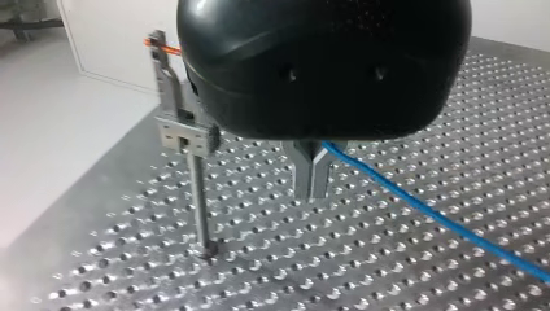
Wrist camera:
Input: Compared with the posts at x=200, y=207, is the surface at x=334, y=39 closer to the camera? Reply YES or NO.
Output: YES
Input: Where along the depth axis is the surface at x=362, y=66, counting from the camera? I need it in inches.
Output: 3.1 in
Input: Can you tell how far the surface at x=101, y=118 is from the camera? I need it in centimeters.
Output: 145.8 cm
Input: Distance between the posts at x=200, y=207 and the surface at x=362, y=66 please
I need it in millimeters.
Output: 205 mm
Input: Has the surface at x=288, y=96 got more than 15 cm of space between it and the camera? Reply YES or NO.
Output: NO
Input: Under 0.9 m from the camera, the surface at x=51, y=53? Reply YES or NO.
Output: NO
